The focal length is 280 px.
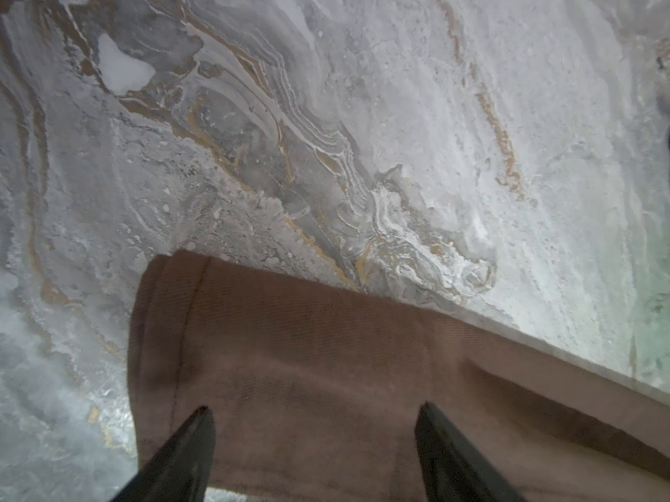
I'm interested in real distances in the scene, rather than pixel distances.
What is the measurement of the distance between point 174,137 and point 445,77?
0.150m

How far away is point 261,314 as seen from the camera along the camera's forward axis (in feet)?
0.415

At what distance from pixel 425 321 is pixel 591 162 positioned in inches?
6.98

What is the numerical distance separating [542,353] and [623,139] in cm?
16.6

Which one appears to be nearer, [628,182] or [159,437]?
[159,437]

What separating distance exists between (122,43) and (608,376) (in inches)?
15.25

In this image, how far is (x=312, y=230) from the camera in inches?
5.73

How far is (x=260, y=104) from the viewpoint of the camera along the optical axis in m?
0.132

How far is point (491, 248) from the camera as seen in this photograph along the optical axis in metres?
0.192

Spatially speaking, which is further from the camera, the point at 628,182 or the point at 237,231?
the point at 628,182

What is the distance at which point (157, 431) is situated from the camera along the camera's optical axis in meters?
0.120

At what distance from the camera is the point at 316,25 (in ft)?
0.458

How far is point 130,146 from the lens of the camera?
11.3 centimetres

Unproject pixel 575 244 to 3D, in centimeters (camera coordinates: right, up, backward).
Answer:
(17.7, 0.4, -22.2)

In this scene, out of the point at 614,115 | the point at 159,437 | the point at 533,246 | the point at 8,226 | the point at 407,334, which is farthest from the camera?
the point at 614,115

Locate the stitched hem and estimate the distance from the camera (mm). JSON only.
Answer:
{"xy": [164, 325], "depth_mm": 115}

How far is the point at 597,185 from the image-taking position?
226 millimetres

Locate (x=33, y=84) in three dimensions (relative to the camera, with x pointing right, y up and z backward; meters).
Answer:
(-0.115, 0.060, -0.101)
